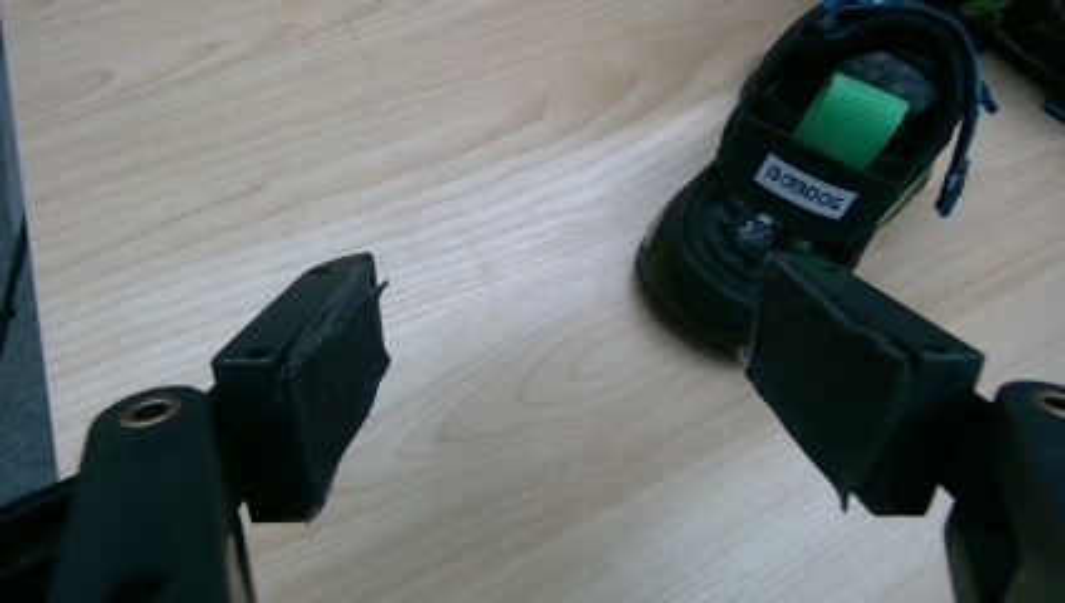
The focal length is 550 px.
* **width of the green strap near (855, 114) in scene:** 2.0 cm
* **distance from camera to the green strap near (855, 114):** 13.4 cm
